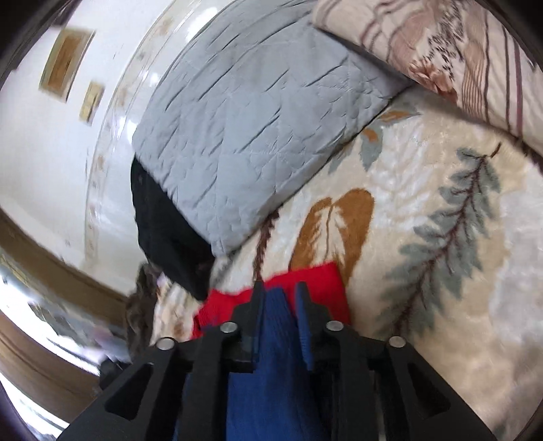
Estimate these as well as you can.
Question: Which is farther away in this picture, the blanket seen at (424,271) or the spot at pixel (241,144)?
Answer: It would be the spot at pixel (241,144).

Question: Which is farther away in this picture, the spot at pixel (238,130) or the spot at pixel (352,307)?
Answer: It would be the spot at pixel (238,130).

Question: Which is farther away in this picture, the pillow seen at (244,129) or the spot at pixel (436,257)?
Answer: It would be the pillow seen at (244,129).

Question: Which is farther away in this picture, the spot at pixel (200,311) or the spot at pixel (269,168)?
Answer: It would be the spot at pixel (200,311).

Question: is the spot at pixel (349,84) closer than 35 cm to the camera
Write 1 for yes and 0 for no.
Answer: 1

